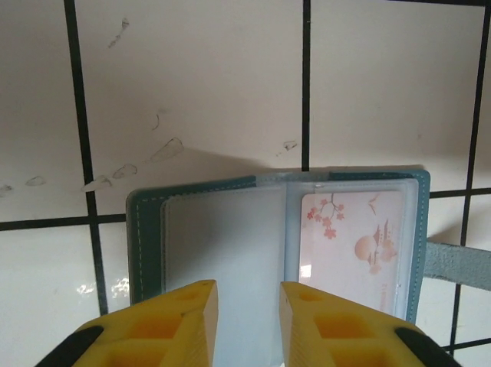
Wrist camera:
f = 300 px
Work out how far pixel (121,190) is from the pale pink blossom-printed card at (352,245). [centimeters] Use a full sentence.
Going straight from pixel (121,190) to the pale pink blossom-printed card at (352,245) covers 11.4 cm.
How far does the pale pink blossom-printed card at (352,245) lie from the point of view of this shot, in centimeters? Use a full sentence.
The distance from the camera to the pale pink blossom-printed card at (352,245) is 15.1 cm.
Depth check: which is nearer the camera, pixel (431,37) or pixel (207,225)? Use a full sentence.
Between pixel (431,37) and pixel (207,225), the one closer to the camera is pixel (207,225).
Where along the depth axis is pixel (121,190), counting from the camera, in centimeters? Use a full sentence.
Seen from the camera, pixel (121,190) lies at a depth of 13.5 cm.
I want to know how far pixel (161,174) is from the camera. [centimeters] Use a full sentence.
The distance from the camera to pixel (161,174) comes out to 13.7 cm.
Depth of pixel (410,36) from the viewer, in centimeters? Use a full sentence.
Along the camera's viewing axis, pixel (410,36) is 15.0 cm out.
